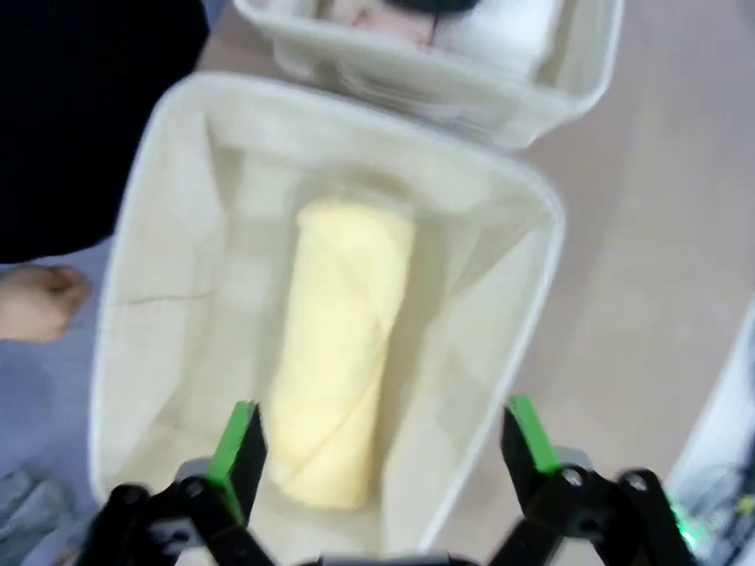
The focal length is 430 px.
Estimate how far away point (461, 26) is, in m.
0.229
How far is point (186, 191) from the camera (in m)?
0.240
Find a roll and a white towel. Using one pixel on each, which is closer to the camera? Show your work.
Roll: pixel (335, 354), depth ≈ 27.1 cm
White towel: pixel (507, 30), depth ≈ 22.4 cm
Depths: 22.4 < 27.1
Closer to the camera: white towel
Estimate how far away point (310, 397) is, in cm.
27.6
